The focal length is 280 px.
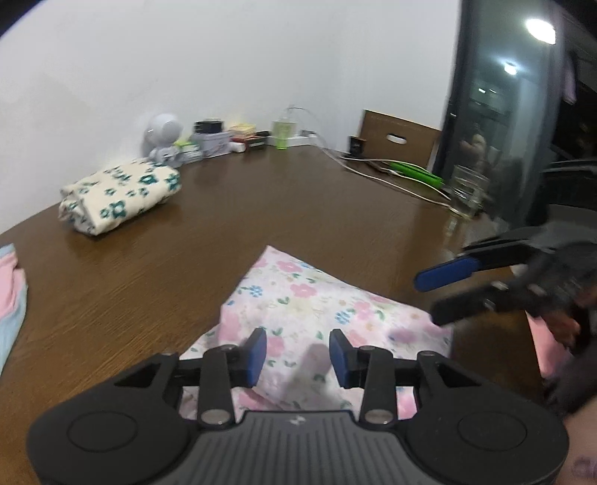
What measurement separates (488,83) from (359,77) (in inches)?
32.12

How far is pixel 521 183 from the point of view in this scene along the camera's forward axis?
4.326 ft

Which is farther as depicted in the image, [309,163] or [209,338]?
[309,163]

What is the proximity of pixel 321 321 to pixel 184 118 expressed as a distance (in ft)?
2.307

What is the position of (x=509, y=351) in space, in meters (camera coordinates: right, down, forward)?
(0.226, 0.086, 0.229)

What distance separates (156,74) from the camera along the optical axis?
1.563ft

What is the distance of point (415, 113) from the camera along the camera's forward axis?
1327 mm

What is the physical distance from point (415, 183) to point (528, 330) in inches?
21.91

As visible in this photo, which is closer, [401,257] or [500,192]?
[401,257]

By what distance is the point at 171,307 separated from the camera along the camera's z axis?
0.752 ft

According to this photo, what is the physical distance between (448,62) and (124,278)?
1.788m

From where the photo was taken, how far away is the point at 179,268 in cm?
27.7

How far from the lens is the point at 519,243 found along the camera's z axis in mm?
170

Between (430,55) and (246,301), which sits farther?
(430,55)

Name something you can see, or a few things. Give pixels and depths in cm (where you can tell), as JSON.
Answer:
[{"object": "pink floral garment", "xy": [317, 310]}, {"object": "green bottle", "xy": [281, 130], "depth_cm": 82.7}, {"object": "drinking glass", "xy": [468, 190]}, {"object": "brown wooden table", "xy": [231, 224], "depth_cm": 36.9}]

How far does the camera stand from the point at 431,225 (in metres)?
0.466

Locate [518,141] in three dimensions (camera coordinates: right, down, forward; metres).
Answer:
(1.358, -0.806, 1.190)

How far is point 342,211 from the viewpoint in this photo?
45.3cm
